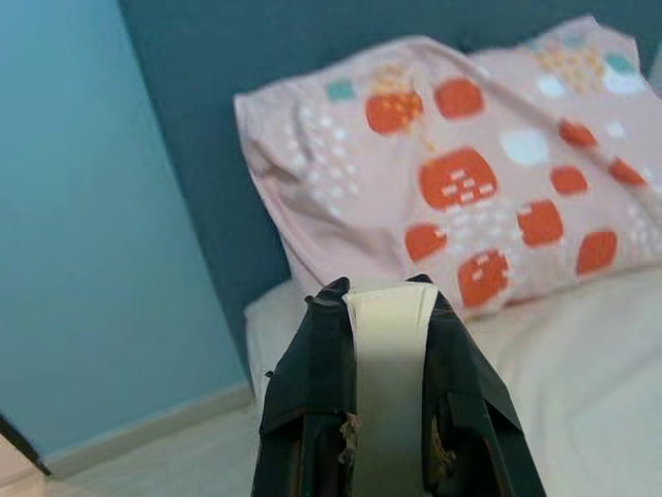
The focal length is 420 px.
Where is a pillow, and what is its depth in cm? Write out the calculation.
Location: (498, 173)
Edges: (425, 38), (505, 305)
Span in the image = √((505 − 425)² + (305 − 38)²) = 279 px
Actual span ≈ 33.0 cm
Distance from the camera = focal length × actual span ÷ span in the image = 420 × 33.0 ÷ 279 = 49.7 cm
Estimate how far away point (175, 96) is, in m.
0.492
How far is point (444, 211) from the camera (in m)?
0.460
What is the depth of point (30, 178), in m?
0.562
